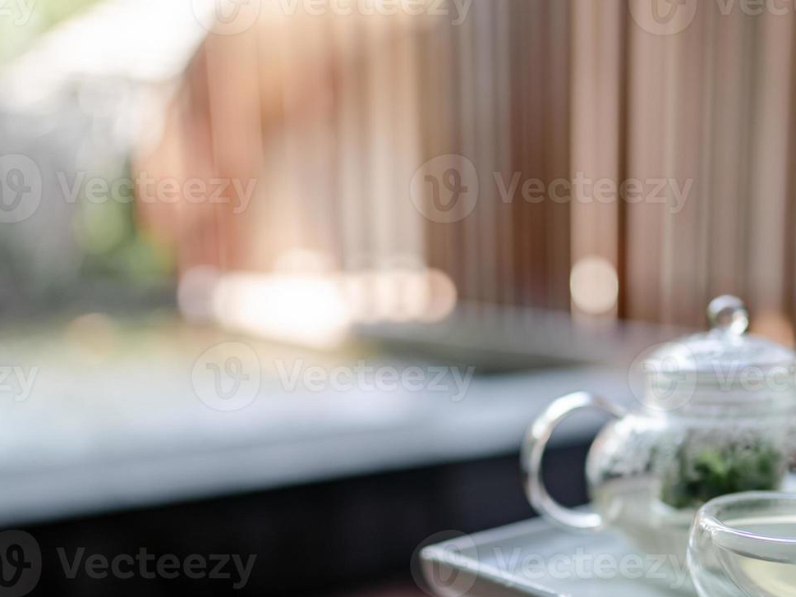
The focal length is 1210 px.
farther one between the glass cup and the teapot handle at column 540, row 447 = The teapot handle
